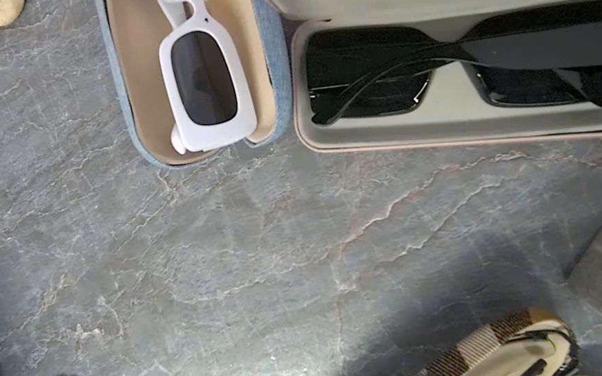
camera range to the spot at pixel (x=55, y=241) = 30 cm
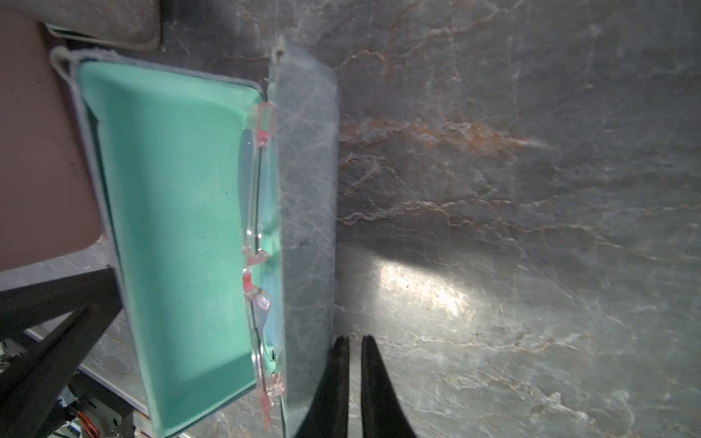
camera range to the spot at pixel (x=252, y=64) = 12 cm
